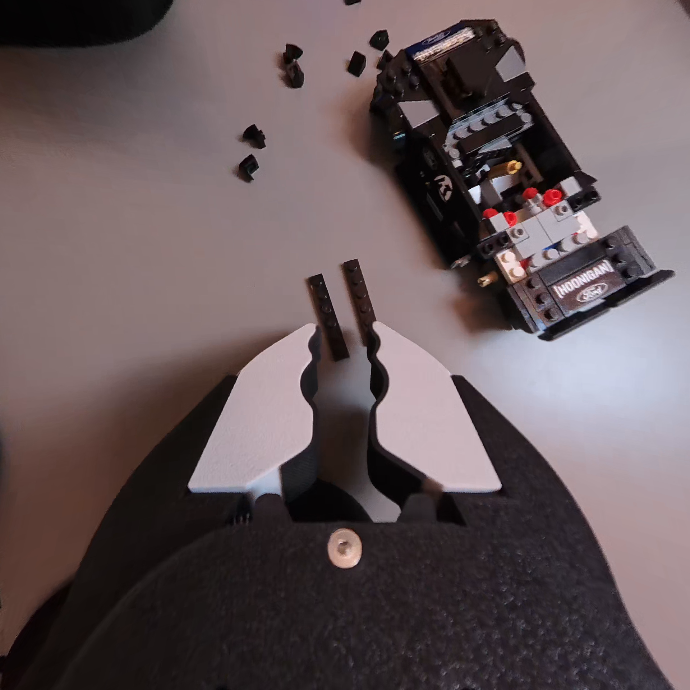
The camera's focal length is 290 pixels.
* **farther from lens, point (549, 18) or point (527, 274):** point (549, 18)
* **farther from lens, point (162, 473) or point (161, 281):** point (161, 281)
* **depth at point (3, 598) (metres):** 0.147
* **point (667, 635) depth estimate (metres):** 0.142
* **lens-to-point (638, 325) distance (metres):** 0.156
